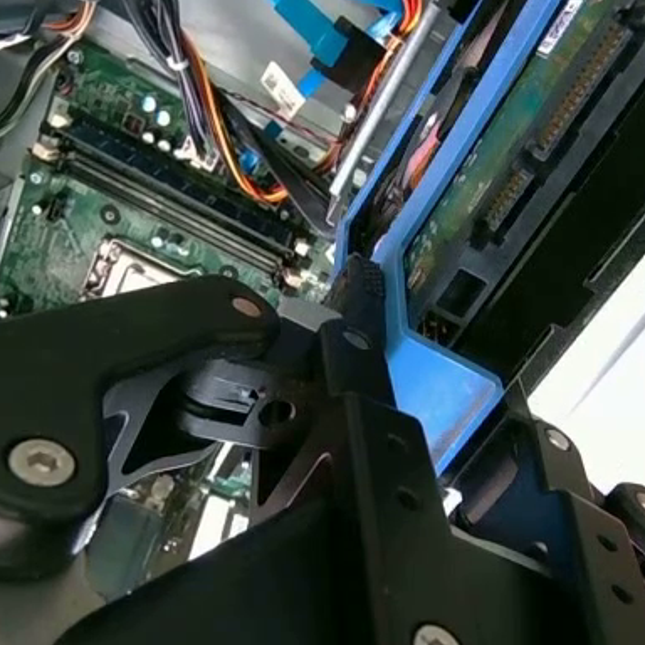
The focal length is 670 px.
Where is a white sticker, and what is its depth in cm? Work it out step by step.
Position in the image: (276, 81)
Edge pixels: (267, 69), (297, 112)
Span in the image = sqrt((297 - 267)**2 + (112 - 69)**2) = 52 px
True span ~ 2.5 cm
Distance = focal length * true span / span in the image = 670 * 2.5 / 52 = 32.2 cm
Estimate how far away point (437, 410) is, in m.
0.136
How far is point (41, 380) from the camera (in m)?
0.079
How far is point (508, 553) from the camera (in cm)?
9.7
